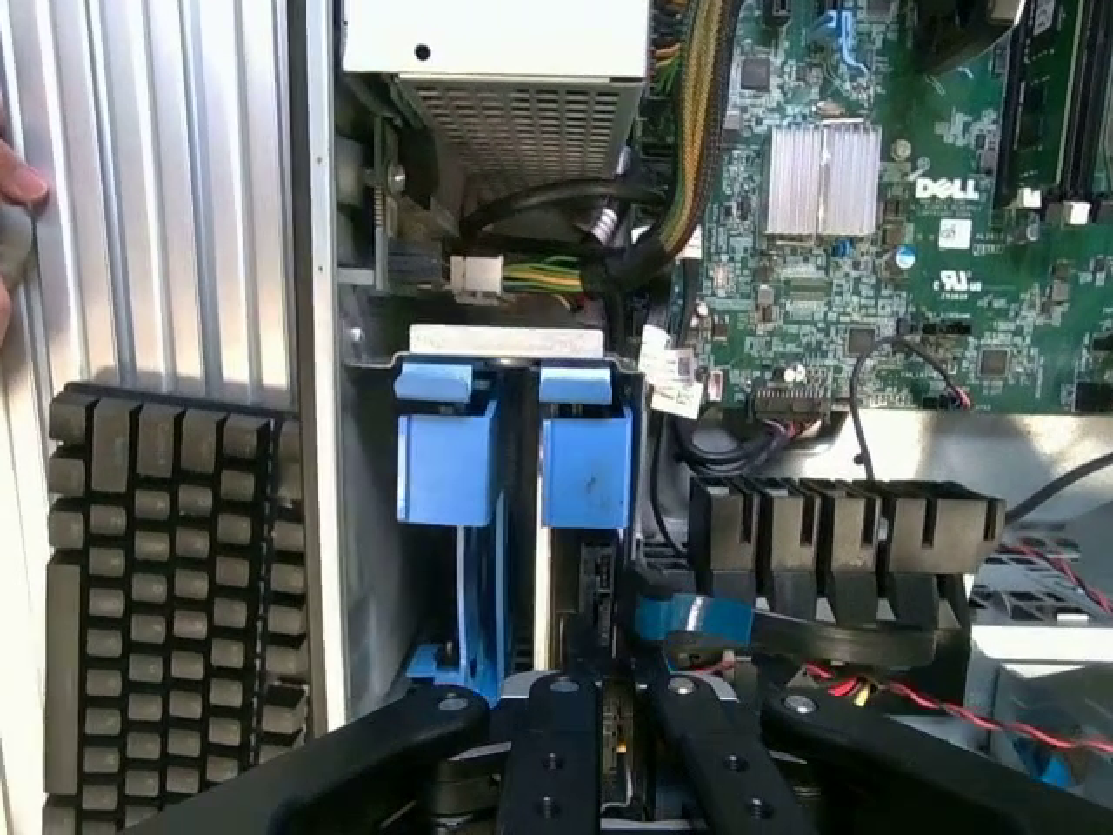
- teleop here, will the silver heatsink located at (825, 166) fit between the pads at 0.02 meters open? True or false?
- false
